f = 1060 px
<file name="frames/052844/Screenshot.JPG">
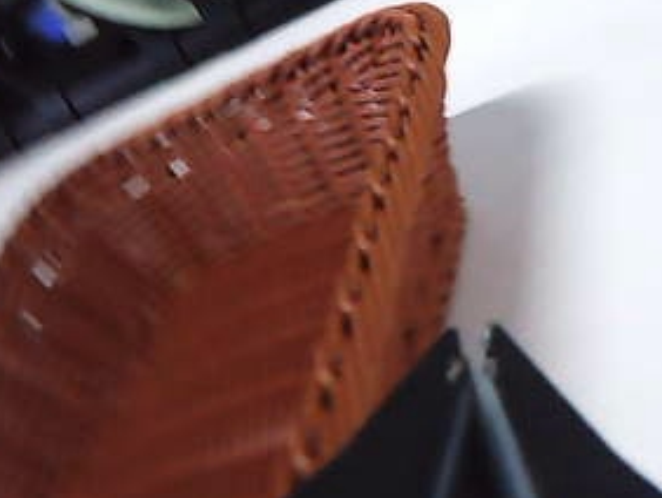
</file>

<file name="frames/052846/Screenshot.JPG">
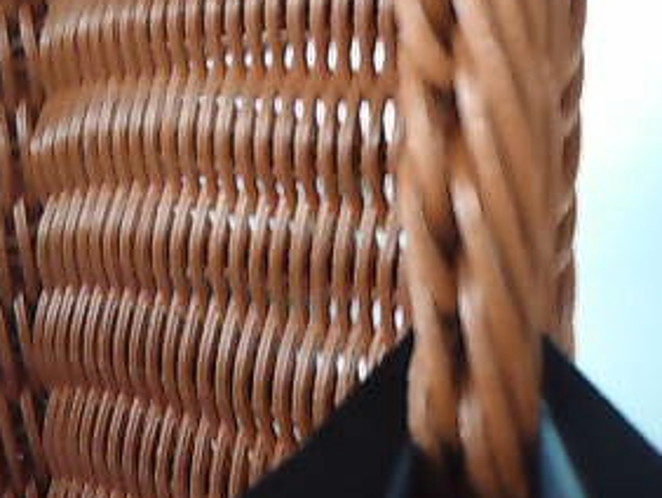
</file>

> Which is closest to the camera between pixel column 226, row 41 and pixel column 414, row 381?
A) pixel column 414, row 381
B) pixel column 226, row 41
A)
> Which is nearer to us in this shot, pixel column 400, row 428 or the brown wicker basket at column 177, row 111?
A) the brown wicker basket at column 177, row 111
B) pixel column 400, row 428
B)
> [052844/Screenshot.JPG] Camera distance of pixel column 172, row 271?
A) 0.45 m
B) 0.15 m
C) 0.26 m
A)
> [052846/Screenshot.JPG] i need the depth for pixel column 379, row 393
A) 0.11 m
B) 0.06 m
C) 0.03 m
A)
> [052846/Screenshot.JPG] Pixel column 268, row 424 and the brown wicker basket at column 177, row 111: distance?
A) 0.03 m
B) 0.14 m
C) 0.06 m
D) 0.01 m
C)
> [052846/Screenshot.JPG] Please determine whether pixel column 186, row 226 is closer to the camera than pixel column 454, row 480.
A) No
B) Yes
A)
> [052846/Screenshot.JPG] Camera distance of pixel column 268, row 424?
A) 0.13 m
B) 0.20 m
B)
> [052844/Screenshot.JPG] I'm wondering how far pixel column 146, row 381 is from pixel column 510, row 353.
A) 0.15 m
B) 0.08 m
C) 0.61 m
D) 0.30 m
D)
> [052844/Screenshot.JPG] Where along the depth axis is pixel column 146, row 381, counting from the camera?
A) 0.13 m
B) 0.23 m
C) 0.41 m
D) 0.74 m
C)
